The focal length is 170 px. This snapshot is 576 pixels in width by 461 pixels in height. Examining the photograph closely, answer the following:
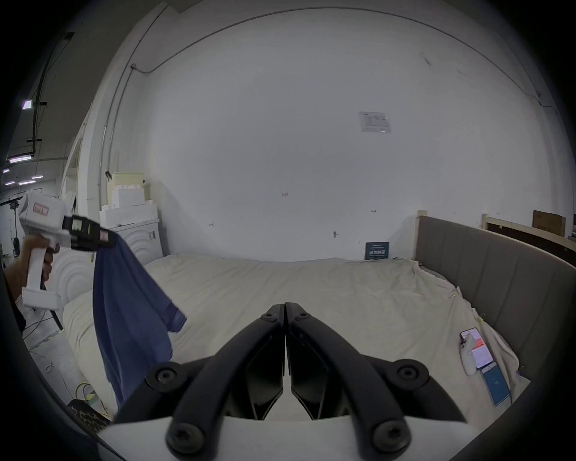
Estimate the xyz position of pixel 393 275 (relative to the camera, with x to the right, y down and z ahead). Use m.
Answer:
(0.560, 0.236, 0.785)

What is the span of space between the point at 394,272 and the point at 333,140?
0.917 m

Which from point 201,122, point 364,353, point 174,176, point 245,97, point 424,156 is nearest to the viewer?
point 364,353

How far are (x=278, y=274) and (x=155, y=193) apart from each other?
1591mm

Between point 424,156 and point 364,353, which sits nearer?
point 364,353

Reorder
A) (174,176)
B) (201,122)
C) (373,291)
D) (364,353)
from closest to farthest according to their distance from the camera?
(364,353) < (373,291) < (201,122) < (174,176)

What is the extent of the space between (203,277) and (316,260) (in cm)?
74.0

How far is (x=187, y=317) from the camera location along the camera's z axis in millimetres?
535

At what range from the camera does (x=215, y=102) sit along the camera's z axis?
3.726 ft

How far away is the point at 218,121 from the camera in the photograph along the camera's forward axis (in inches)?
45.95

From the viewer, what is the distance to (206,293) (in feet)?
2.393

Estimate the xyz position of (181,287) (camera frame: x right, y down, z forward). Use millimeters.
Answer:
(-568, 302, 764)

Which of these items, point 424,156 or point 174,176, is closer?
point 424,156

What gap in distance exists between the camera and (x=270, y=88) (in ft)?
3.388

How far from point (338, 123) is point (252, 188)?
30.71 inches

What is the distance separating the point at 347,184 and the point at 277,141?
1.902 feet

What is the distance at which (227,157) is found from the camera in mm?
1208

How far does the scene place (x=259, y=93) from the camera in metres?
1.056

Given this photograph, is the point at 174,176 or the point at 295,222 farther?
the point at 174,176

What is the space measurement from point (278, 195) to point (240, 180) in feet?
1.045

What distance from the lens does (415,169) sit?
94.3 cm

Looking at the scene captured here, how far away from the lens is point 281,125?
1082 millimetres

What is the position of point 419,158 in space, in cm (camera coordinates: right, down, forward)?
(94.6, -52.6, 91.6)
